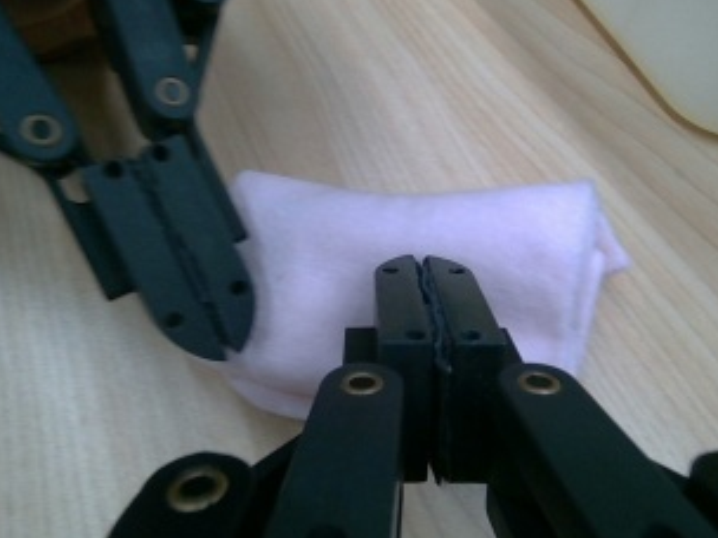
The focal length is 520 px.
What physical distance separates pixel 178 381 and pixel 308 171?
68 millimetres

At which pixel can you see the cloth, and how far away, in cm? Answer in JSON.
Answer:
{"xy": [468, 234], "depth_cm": 9.7}

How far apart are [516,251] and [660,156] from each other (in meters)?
0.106

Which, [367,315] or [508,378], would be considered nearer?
[508,378]

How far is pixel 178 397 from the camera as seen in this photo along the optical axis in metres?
0.115

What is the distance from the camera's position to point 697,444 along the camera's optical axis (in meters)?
0.119

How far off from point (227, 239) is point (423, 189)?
71 mm

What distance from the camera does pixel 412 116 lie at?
16.4 centimetres

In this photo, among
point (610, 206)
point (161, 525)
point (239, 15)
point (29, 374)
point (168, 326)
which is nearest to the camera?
point (161, 525)

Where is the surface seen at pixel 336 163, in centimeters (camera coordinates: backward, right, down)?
(-15.2, -0.7, -3.1)

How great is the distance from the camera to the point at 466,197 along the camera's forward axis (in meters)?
0.102

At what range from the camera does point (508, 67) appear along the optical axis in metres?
0.181

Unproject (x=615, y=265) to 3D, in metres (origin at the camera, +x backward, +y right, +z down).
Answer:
(-0.139, 0.071, -0.001)

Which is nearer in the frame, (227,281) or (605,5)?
(227,281)

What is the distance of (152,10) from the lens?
9.5 centimetres

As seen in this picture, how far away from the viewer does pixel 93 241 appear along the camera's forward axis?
0.298 feet

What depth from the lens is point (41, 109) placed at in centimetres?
8.2

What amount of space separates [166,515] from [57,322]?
3.54 inches
